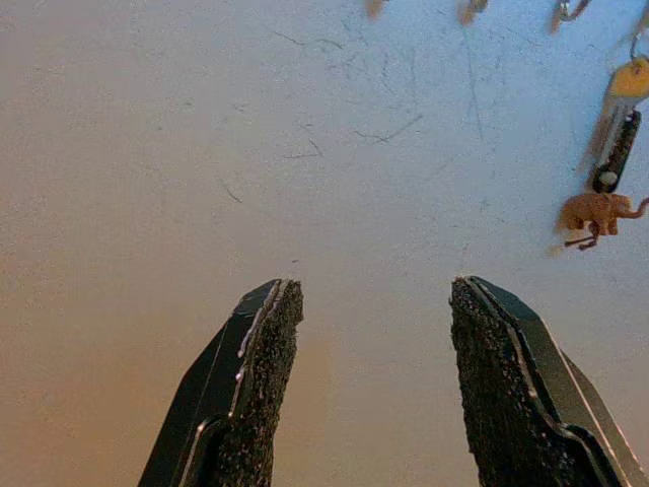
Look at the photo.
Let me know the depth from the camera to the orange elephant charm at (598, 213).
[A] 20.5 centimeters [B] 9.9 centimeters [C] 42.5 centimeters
A
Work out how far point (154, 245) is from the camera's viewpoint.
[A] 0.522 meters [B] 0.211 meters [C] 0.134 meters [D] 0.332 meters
B
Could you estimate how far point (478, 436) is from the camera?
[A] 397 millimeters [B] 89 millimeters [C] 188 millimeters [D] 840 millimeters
B
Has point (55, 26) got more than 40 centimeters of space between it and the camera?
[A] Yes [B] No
B
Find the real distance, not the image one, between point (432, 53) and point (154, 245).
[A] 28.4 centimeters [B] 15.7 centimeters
B
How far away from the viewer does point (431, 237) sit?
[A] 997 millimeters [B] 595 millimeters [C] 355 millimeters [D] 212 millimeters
D
